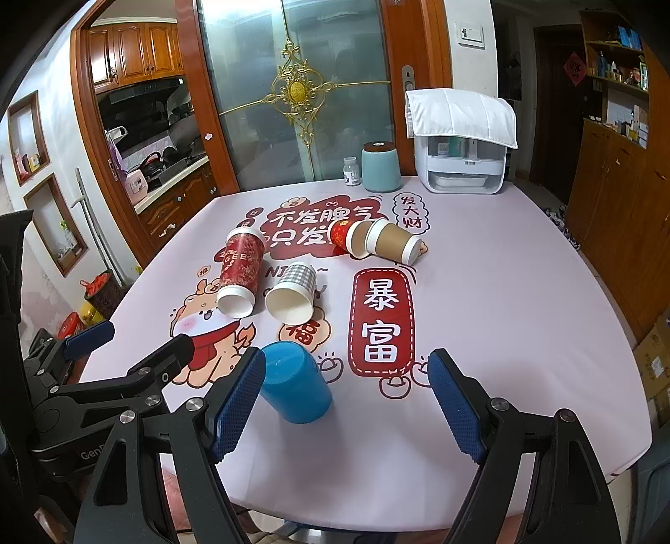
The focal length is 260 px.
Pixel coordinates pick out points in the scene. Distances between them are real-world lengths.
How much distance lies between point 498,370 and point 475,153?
56.5cm

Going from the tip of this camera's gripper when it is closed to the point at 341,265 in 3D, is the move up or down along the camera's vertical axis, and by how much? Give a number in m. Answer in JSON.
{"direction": "up", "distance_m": 0.077}

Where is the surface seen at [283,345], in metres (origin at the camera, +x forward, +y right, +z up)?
(0.243, -0.062, -0.058)

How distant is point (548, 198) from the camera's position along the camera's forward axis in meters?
2.105

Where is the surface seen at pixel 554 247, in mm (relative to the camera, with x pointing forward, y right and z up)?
(447, 483, 92)

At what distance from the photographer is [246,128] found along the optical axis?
735mm

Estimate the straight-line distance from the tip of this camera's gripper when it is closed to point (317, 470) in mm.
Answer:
200

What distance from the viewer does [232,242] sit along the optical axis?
444 millimetres

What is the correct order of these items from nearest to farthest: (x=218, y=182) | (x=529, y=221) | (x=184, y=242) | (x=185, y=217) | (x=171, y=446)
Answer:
(x=171, y=446), (x=529, y=221), (x=184, y=242), (x=218, y=182), (x=185, y=217)

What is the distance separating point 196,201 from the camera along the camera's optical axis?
1673 millimetres

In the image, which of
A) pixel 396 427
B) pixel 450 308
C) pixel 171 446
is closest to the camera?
pixel 171 446

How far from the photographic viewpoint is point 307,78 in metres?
0.608

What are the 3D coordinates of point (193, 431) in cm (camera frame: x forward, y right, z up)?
(6.0, -4.8, -4.5)

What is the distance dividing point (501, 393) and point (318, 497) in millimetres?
251

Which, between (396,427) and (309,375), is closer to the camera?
(309,375)

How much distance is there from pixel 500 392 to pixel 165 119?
2.914 m

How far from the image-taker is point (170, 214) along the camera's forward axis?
140.4 centimetres

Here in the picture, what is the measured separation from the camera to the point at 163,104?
1485mm

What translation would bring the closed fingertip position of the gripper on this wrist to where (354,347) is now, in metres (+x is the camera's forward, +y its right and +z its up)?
(0.220, 0.010, -0.046)

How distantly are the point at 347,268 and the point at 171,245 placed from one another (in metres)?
0.594

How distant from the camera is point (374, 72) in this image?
1.921 ft

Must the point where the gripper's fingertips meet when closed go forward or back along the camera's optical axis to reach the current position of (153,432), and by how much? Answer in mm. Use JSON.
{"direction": "back", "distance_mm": 71}

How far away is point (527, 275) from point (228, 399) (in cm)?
50.5

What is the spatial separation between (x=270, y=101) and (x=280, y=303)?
72.4 centimetres

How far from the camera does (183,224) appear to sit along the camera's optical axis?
1.538 m

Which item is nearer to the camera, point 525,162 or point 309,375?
point 309,375
